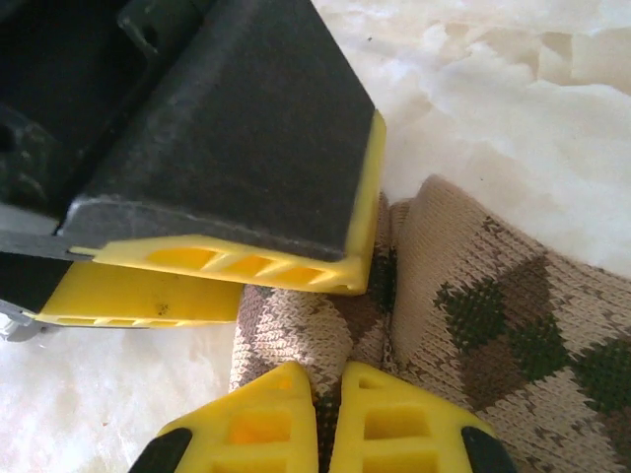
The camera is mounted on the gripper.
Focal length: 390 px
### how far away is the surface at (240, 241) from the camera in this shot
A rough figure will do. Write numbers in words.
five centimetres

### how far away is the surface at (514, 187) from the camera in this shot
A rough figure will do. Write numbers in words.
eleven centimetres

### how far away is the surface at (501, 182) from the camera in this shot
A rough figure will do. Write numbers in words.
twelve centimetres

